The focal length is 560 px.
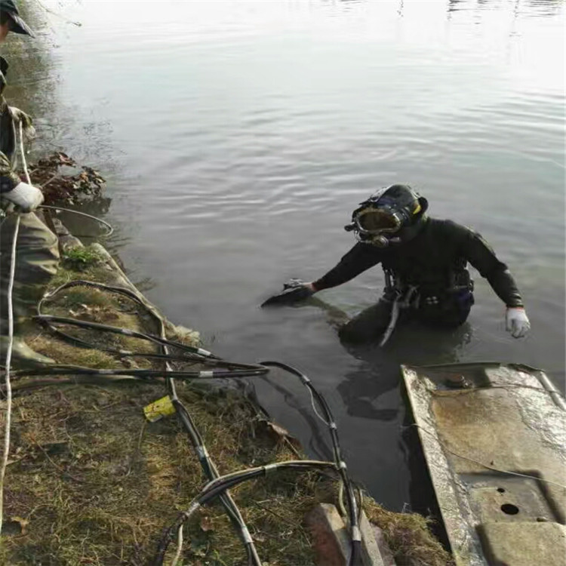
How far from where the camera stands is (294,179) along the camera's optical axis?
9305 millimetres

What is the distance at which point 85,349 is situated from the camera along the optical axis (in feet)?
14.5

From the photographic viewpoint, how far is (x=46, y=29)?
22516 mm

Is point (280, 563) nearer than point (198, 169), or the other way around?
point (280, 563)

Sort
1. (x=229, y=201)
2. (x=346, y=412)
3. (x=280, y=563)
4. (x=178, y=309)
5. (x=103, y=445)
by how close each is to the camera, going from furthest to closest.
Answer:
(x=229, y=201), (x=178, y=309), (x=346, y=412), (x=103, y=445), (x=280, y=563)

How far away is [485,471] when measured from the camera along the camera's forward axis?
11.6 ft

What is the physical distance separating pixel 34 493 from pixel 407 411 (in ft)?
8.38

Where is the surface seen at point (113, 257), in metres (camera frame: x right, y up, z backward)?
(-2.15, 0.32, -7.16)

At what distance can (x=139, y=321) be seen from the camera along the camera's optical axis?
5105 millimetres

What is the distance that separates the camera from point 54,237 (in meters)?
4.39

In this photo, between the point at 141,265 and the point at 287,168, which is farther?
the point at 287,168

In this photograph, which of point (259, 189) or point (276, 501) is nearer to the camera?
point (276, 501)

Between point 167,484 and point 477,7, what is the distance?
102ft

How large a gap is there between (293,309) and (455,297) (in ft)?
5.72

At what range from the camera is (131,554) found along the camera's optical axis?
281 cm

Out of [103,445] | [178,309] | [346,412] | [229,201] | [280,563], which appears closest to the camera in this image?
[280,563]

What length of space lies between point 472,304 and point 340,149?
5.85 m

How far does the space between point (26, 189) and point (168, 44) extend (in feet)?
60.3

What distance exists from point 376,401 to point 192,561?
91.7 inches

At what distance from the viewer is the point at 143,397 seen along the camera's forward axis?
3.91 meters

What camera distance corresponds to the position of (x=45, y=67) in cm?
1681

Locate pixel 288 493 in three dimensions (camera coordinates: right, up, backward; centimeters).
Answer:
(3, -121, -325)

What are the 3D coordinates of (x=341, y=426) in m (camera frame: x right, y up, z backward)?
(0.46, -1.13, -4.43)
